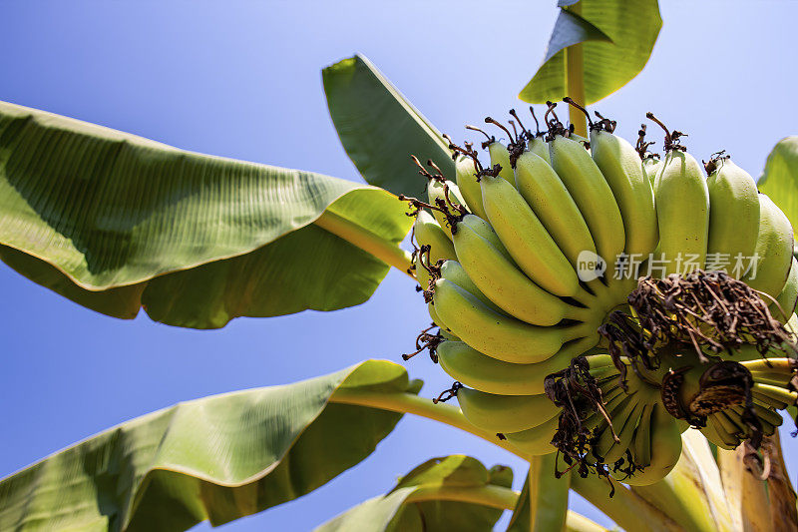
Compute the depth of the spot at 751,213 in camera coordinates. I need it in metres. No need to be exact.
The spot at 751,213 sits about 0.56 m away.
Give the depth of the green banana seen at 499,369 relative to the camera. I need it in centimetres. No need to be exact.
It's about 58 cm away.
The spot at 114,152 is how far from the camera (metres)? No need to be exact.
0.82 m, roughly.
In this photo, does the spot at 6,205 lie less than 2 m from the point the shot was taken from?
yes
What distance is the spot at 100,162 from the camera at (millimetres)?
Somewhere near 820 mm.
